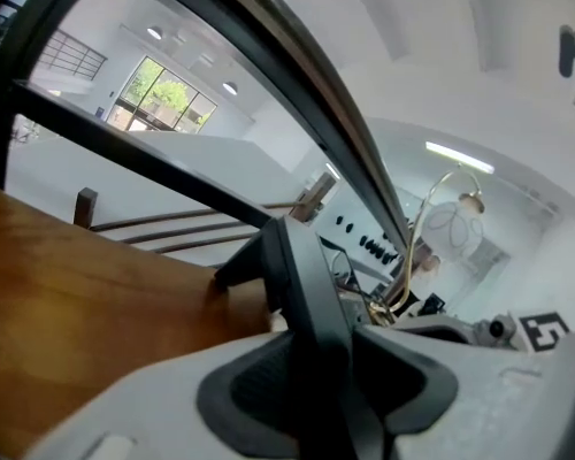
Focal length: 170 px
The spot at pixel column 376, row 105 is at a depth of 6 feet.
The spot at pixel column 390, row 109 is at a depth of 6 feet.
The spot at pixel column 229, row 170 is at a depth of 6 feet.
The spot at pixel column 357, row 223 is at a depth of 13 feet.
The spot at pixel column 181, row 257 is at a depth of 6 feet.
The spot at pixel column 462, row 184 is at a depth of 8 feet.
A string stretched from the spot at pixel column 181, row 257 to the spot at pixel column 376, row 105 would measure 10 feet.
